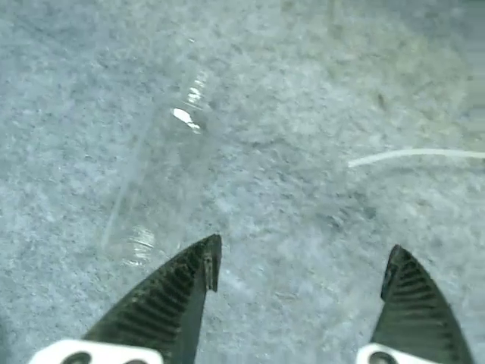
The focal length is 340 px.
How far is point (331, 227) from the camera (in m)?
0.205
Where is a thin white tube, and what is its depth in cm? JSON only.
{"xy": [369, 159], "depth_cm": 20.3}
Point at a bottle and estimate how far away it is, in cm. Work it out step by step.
Location: (161, 191)
Edges: (133, 265), (207, 71)
Span in pixels = √((207 − 133)² + (265 − 71)²) = 208 px
True span ≈ 13.1 cm
Depth = focal length × true span ÷ span in pixels = 340 × 13.1 ÷ 208 = 21.4 cm
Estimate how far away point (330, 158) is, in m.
0.206
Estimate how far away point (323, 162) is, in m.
0.206
